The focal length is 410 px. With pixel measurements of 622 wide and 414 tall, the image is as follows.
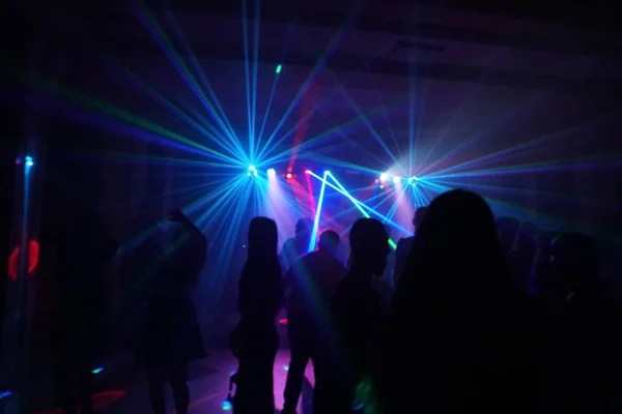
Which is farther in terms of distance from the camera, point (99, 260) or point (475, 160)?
point (475, 160)

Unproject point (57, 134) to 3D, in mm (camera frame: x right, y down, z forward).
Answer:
(-3200, -923, 5234)

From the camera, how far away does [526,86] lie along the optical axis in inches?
254

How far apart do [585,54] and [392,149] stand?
6.15 metres

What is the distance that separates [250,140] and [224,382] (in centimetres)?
705

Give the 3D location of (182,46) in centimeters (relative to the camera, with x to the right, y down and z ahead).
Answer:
(-160, -202, 518)

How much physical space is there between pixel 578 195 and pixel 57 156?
9026 millimetres

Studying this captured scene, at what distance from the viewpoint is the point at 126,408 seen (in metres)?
3.96

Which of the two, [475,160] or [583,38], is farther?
[475,160]

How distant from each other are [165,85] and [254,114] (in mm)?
2370

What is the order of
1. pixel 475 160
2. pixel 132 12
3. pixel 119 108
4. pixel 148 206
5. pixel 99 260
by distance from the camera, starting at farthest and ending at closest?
pixel 475 160 → pixel 148 206 → pixel 119 108 → pixel 132 12 → pixel 99 260

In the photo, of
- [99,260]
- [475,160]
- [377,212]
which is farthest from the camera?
[377,212]

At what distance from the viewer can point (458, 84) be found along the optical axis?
21.9 feet

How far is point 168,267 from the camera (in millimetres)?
3156

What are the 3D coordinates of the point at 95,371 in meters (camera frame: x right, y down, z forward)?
(-2.64, 2.02, 5.10)

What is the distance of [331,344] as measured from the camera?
1960 millimetres

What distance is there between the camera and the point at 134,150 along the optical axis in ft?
25.3

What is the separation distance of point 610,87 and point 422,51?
323 centimetres

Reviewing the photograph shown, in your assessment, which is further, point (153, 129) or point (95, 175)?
point (153, 129)

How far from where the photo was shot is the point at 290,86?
6.91 meters

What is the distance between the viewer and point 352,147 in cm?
1148

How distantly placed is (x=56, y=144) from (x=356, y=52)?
13.2 ft

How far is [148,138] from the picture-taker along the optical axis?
28.2ft
